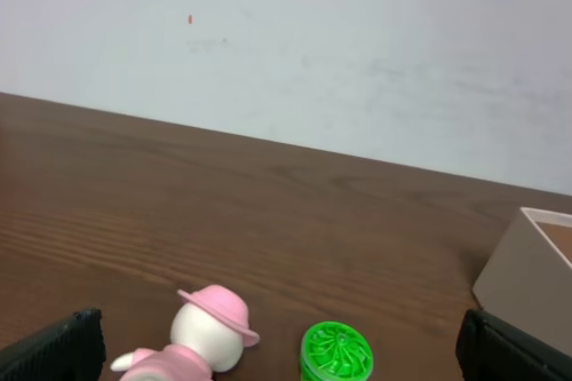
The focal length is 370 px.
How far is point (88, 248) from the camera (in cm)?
34.5
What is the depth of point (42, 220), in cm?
36.8
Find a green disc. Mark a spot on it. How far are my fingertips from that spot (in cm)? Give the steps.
Where the fingertips would meet: at (273, 329), depth ~ 9.5 cm
Green disc: at (335, 358), depth ~ 25.3 cm
Forward = object depth - fingertip depth = 25.3 - 9.5 = 15.8 cm
Right of the fingertips ~ 4.1 cm
Down from the fingertips ~ 7.6 cm
Total distance = sqrt(forward**2 + right**2 + down**2) = sqrt(15.8**2 + 4.1**2 + 7.6**2) = 18.0 cm
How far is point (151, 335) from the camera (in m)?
0.277
